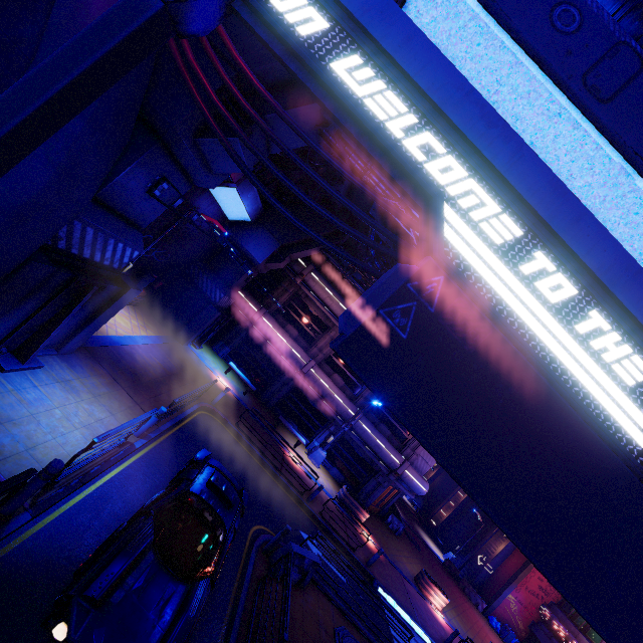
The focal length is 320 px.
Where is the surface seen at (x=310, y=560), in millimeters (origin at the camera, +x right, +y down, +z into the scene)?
(-331, 7497, 10102)

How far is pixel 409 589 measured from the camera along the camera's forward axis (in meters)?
18.4

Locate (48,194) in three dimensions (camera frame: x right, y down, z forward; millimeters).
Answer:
(-4328, -2017, 5102)

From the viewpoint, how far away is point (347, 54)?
1.92 meters

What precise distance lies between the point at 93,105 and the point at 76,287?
167 inches

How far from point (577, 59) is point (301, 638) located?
1272cm

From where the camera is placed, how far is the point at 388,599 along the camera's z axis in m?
15.2

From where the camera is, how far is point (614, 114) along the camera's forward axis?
344cm

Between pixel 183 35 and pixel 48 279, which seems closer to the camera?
pixel 183 35

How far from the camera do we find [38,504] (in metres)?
5.74

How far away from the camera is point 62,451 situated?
6945mm

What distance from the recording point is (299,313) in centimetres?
2414

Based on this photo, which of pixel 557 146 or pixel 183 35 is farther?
pixel 557 146

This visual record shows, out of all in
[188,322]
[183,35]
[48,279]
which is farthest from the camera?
[188,322]

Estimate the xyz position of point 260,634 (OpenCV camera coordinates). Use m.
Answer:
(-1.42, 7.33, 7.53)

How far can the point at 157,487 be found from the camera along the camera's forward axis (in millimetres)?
8695

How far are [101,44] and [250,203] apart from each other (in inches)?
640

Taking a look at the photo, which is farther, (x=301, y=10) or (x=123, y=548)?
(x=123, y=548)

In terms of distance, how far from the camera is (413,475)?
22.9 metres

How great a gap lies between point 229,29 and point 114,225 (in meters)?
5.08

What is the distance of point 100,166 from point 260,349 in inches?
741

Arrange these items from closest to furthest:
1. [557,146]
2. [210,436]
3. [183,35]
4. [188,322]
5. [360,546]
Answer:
[183,35], [557,146], [210,436], [360,546], [188,322]

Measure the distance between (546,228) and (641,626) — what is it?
90.2 inches
